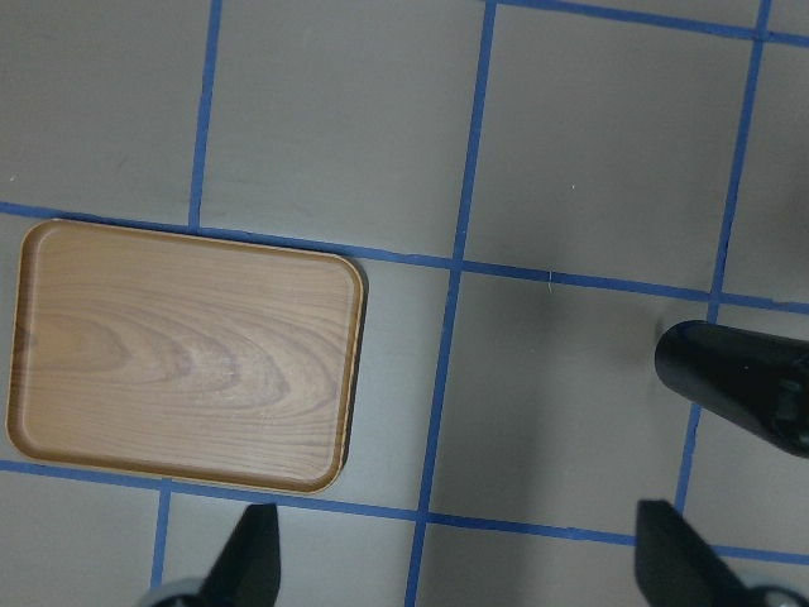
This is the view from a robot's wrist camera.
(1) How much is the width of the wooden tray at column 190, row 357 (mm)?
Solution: 312mm
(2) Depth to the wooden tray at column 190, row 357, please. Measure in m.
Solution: 0.538m
